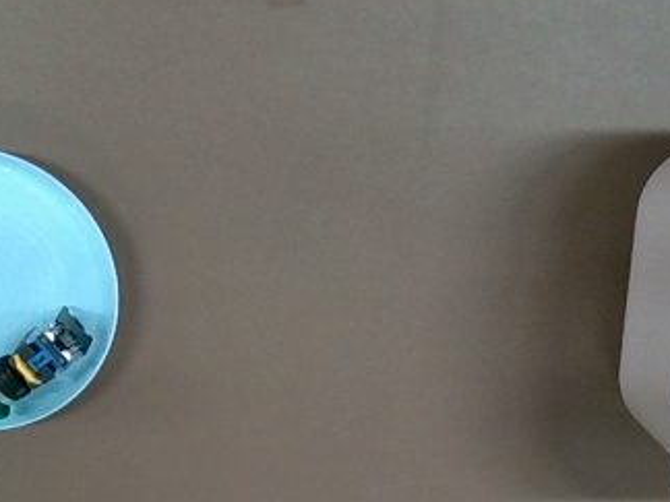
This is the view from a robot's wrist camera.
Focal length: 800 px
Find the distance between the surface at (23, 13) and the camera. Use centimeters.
approximately 48.1cm
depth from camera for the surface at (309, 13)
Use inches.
approximately 19.7in
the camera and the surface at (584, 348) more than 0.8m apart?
nope
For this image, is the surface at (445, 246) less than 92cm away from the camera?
yep
